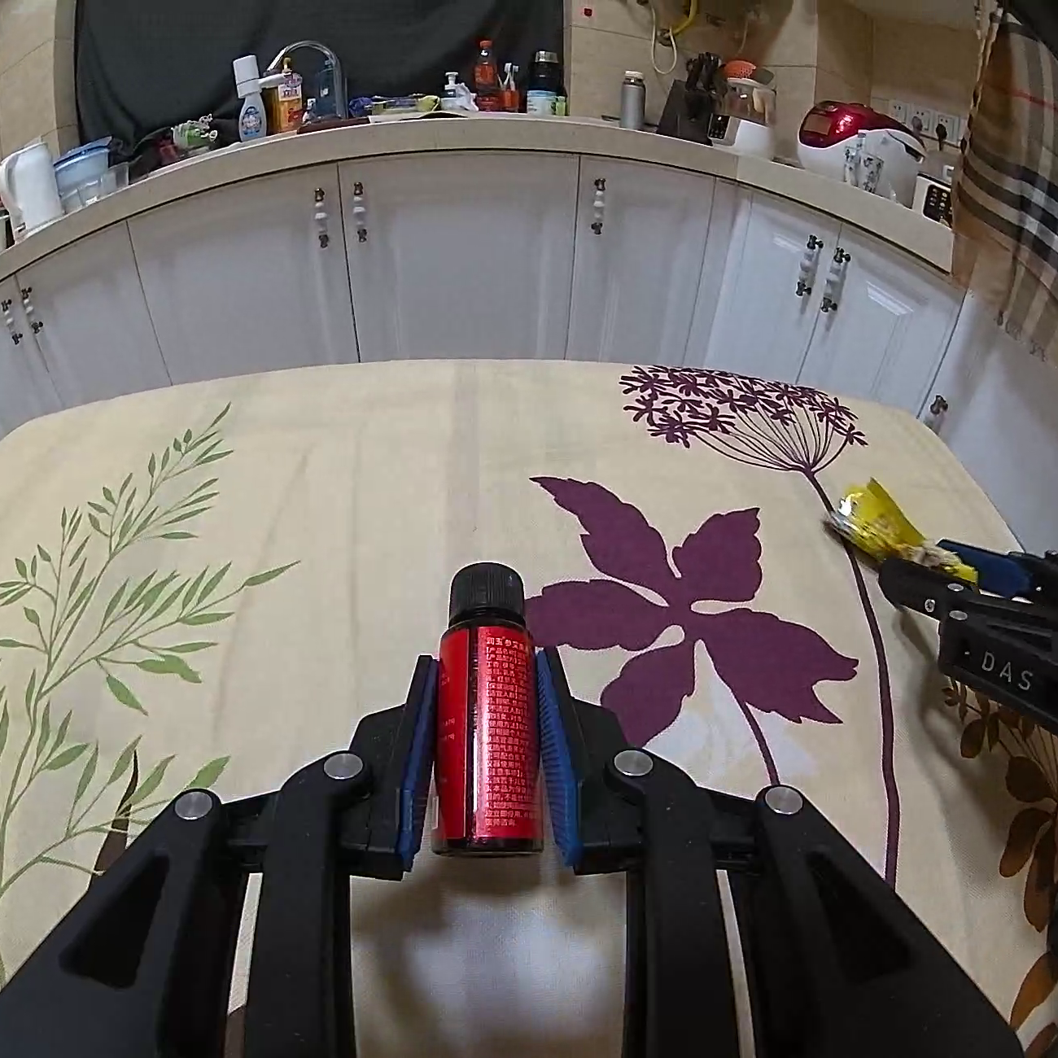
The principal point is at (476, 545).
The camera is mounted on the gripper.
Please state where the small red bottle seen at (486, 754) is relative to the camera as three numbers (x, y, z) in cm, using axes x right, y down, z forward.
(0.0, 4.2, 9.4)
